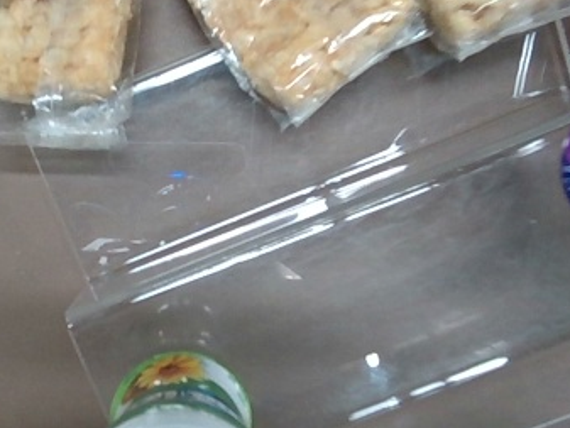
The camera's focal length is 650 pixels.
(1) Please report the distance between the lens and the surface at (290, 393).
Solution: The depth is 12.0 inches.
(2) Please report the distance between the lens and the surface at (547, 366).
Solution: The depth is 13.5 inches.
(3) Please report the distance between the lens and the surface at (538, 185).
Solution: The depth is 11.7 inches.
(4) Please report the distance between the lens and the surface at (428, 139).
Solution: The depth is 13.0 inches.
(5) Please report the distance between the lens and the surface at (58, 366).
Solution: The depth is 12.3 inches.
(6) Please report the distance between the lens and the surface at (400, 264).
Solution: The depth is 12.3 inches.
